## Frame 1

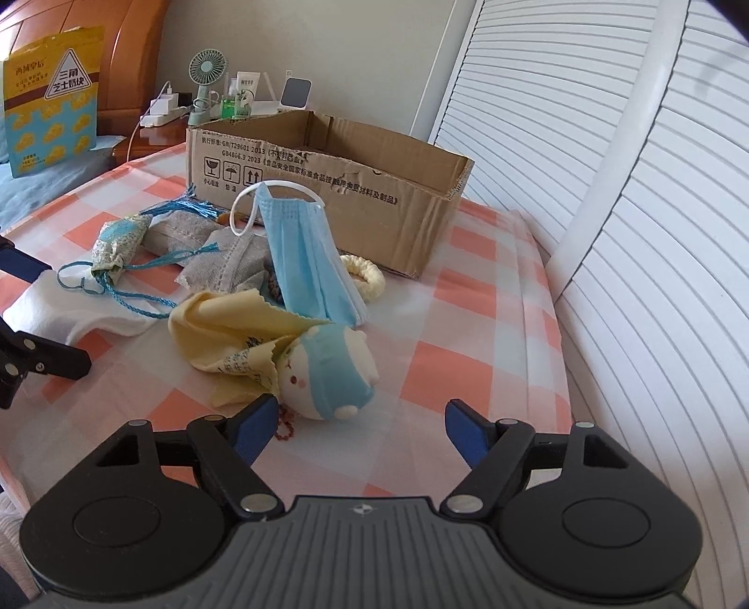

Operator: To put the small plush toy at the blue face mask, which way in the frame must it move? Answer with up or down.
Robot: up
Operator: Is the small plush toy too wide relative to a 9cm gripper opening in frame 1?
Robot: No
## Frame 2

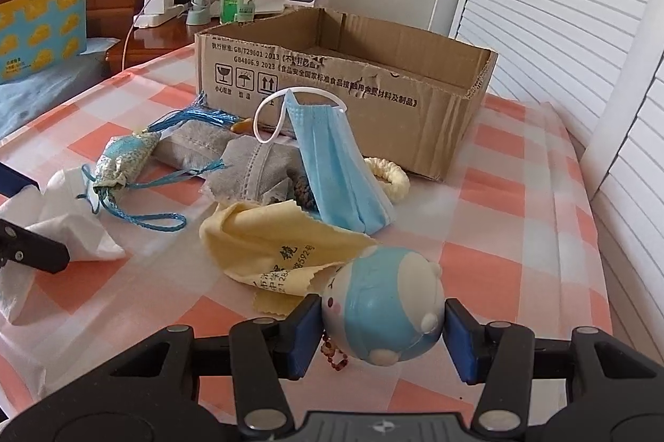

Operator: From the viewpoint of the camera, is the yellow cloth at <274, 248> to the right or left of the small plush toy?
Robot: left
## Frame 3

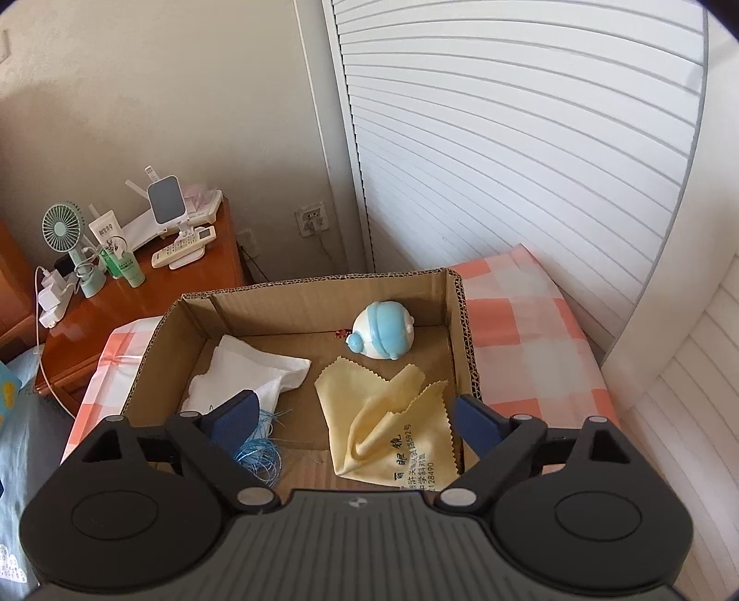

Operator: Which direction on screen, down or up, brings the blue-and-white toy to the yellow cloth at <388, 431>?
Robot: down
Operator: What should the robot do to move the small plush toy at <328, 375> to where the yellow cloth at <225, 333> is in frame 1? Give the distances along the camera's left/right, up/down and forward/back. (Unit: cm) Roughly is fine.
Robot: left by 5 / up by 2 / forward by 2
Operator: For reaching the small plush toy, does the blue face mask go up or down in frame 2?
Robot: down
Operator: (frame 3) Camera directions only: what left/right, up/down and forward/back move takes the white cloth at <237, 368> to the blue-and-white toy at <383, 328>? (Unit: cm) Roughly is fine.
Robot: right by 12 / up by 4 / back by 3
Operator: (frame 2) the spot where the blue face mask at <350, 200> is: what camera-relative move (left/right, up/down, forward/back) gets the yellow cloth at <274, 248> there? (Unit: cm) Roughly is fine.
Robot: right by 4 / up by 3 / forward by 3
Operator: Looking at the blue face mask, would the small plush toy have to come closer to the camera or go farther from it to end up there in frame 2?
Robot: farther
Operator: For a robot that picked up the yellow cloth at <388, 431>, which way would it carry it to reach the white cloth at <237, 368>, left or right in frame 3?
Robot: left
